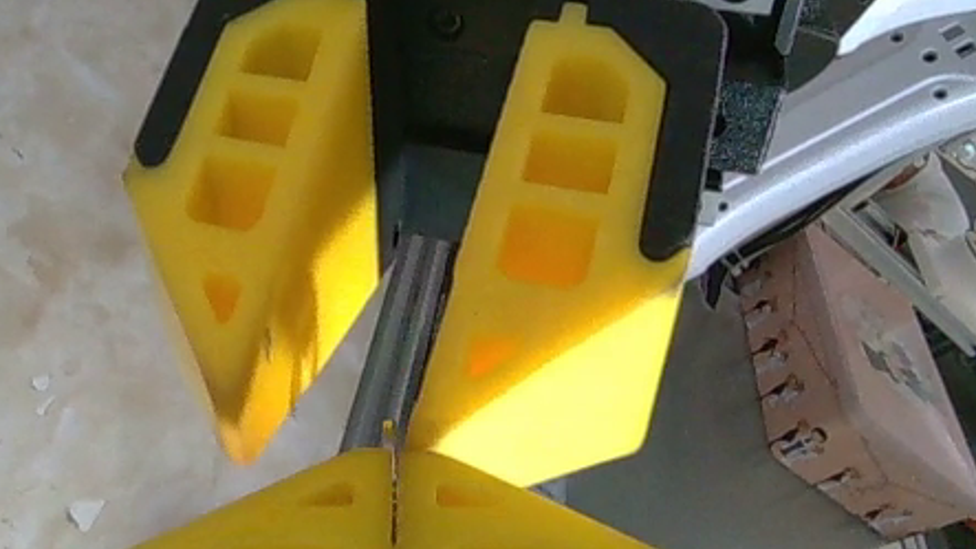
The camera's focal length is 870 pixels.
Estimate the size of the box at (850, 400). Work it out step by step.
Real size: about 27.3 cm
Edge pixels: (787, 242), (905, 537)
Size in the image = sqrt((905 - 787)^2 + (537 - 242)^2) = 318 px
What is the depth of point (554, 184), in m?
0.113
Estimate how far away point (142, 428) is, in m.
0.382
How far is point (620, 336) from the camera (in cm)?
9.8
